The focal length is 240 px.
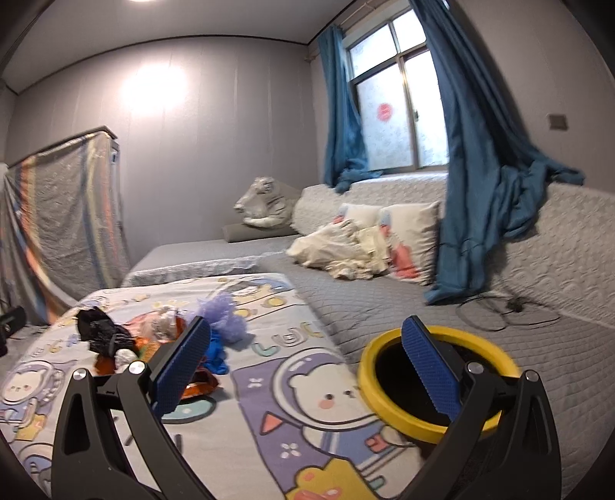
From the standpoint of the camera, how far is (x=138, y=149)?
1.79 m

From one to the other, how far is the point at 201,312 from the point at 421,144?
6.096 feet

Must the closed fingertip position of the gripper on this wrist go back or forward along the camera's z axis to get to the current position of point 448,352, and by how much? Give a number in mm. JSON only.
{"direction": "back", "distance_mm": 56}

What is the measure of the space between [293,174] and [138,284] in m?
1.96

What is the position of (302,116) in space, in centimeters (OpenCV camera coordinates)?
(-6.2, -158.8, 250.1)

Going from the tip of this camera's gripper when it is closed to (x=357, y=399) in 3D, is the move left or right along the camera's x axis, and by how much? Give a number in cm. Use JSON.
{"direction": "right", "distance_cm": 5.9}

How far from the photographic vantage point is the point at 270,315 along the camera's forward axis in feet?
1.50

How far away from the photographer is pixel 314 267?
1183 mm

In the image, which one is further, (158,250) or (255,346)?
(158,250)

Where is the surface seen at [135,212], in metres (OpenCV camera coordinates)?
(-1.731, -0.375, 1.904)

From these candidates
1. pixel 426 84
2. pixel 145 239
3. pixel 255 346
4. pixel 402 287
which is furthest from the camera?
pixel 145 239

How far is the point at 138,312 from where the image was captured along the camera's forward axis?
451mm

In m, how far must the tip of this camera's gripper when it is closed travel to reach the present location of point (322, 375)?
0.20

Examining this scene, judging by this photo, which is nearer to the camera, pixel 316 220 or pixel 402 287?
pixel 402 287

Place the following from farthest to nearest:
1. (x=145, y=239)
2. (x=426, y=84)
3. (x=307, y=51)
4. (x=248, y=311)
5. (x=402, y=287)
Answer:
(x=307, y=51), (x=145, y=239), (x=426, y=84), (x=402, y=287), (x=248, y=311)

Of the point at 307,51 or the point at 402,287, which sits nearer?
the point at 402,287

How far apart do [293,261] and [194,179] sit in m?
1.55

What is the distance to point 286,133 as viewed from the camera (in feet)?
8.05

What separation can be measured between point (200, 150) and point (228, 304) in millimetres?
2274

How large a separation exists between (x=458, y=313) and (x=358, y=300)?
1.153 feet

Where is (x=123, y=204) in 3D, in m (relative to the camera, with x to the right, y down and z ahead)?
(-1.854, -0.460, 1.822)

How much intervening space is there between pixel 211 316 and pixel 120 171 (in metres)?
2.40

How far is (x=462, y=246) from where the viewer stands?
833 millimetres

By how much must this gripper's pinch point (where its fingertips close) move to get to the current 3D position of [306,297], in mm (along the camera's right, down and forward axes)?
(-3, 142, 751)

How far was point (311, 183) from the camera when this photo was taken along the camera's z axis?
8.802 ft

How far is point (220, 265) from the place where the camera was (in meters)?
1.44

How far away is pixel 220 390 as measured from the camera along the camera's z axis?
246 mm
